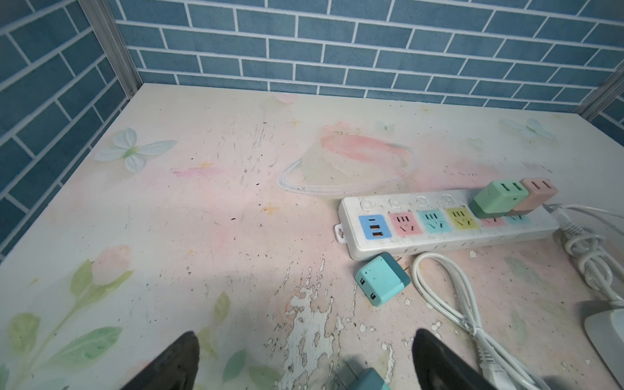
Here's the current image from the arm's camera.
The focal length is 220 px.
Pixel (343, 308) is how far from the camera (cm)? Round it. 24 cm.
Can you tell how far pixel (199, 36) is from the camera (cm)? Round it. 45 cm.
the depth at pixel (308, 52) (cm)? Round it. 49 cm.
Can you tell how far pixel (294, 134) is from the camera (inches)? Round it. 17 in.
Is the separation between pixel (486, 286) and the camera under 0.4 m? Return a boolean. True
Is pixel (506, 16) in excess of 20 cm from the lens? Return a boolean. True
